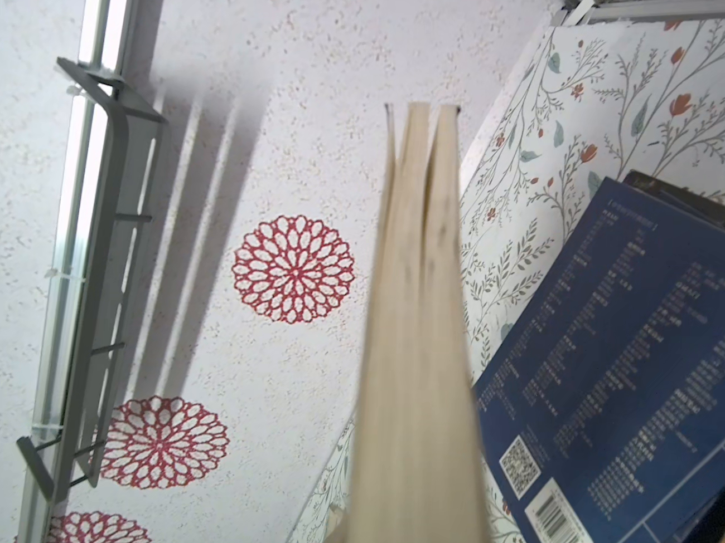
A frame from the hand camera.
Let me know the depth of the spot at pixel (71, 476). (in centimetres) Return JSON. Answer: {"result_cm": 50.0}
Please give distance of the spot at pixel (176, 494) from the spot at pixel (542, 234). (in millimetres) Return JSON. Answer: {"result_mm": 766}
